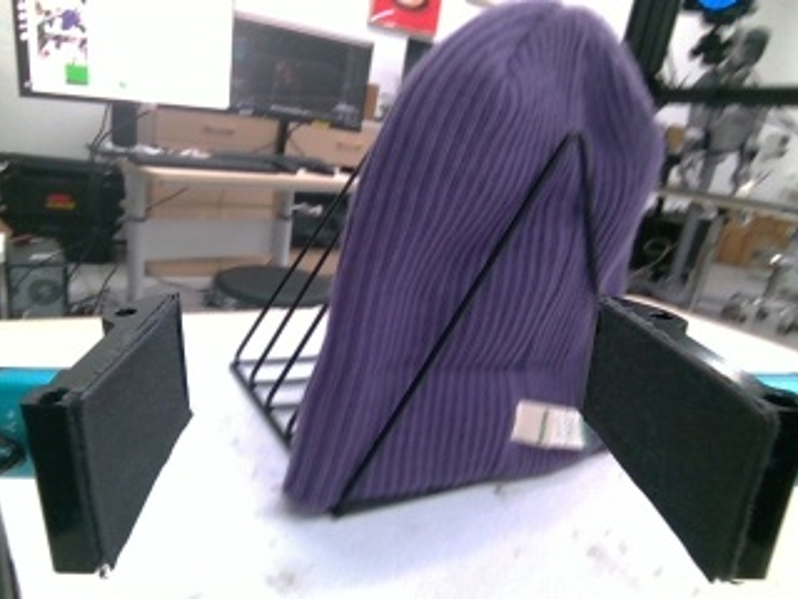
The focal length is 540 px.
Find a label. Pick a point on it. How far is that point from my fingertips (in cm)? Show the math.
Where the fingertips would meet: pixel (381, 329), depth ≈ 11.2 cm
Label: pixel (547, 428), depth ≈ 28.3 cm
Ahead = object depth − fingertip depth = 28.3 − 11.2 = 17.1 cm
Right of the fingertips ≈ 10.4 cm
Down from the fingertips ≈ 6.2 cm
Total distance = √(ahead² + right² + down²) = √(17.1² + 10.4² + 6.2²) = 21.0 cm
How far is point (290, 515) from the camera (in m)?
0.238
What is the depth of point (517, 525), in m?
0.251
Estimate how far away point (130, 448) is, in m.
0.079
